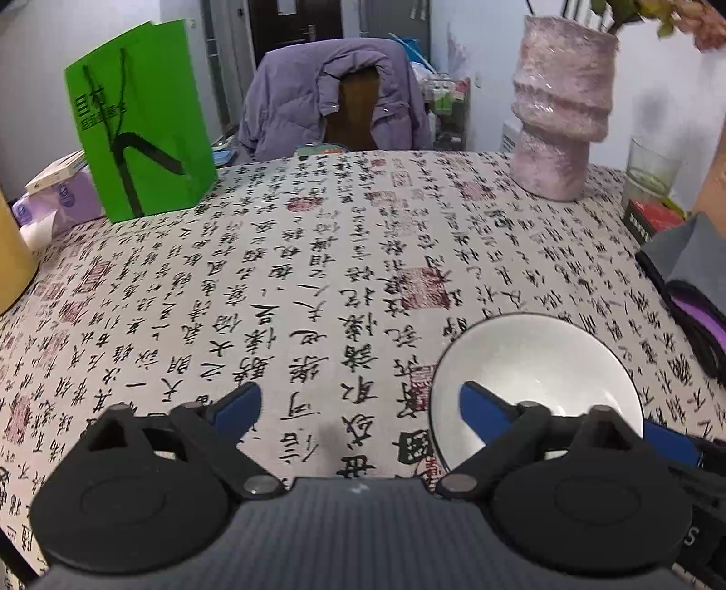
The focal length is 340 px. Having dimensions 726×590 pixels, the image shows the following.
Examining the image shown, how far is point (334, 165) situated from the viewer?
1.568 ft

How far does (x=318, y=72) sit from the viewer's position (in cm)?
86.0

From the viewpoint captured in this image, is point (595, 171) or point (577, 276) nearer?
point (577, 276)

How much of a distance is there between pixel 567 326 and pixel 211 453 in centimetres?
18.3

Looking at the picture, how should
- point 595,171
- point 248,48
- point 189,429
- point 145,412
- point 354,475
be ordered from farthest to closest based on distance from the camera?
point 248,48 > point 595,171 > point 145,412 > point 354,475 > point 189,429

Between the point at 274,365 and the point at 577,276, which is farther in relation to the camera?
the point at 577,276

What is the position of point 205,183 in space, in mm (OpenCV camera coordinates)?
(-232, -177, 448)

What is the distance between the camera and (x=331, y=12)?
124.87 inches

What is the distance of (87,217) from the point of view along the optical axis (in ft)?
1.437

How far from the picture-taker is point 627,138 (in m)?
0.524

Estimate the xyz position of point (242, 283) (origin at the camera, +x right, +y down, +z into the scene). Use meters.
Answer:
(-0.108, -0.017, 0.298)

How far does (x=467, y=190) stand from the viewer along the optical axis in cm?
40.3

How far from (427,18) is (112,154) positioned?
9.233ft

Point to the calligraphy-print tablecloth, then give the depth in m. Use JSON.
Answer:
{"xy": [318, 282], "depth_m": 0.293}

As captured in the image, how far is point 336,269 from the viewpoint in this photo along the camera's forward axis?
0.996ft

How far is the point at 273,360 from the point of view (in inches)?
9.31

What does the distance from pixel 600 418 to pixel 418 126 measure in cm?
108.6

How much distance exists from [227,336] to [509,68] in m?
1.472
